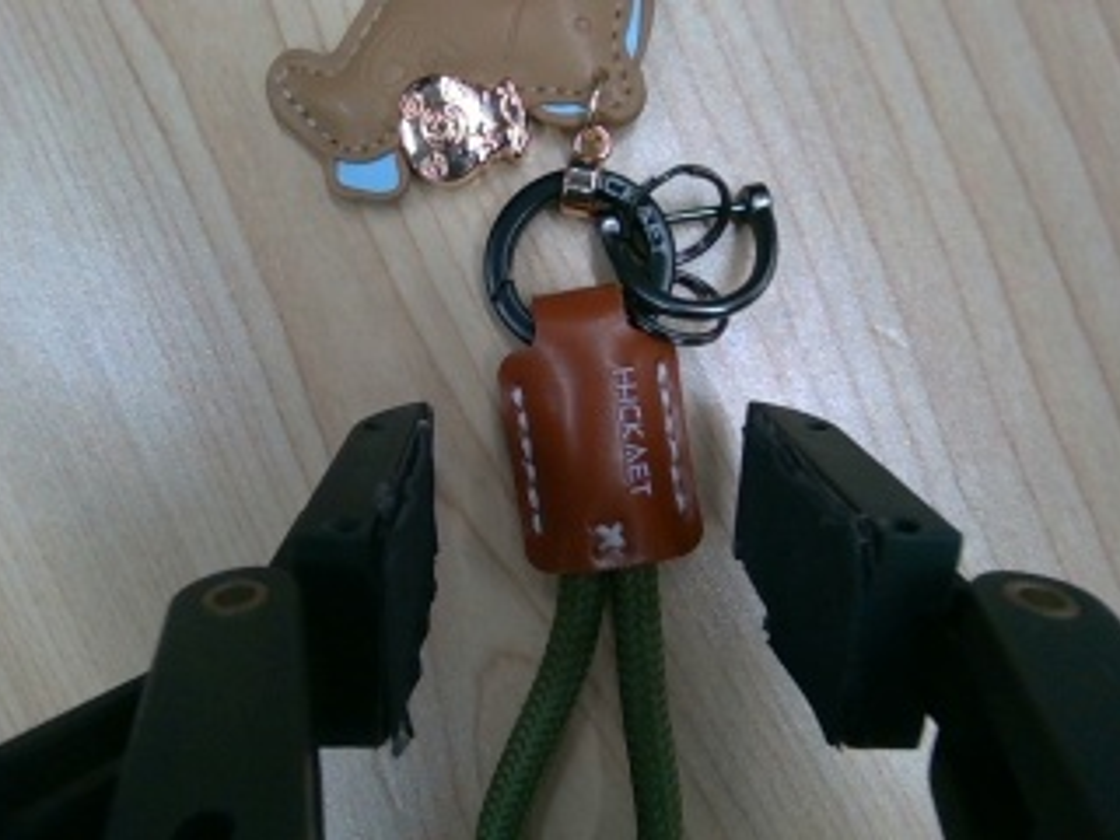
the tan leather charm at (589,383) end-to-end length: 39 mm
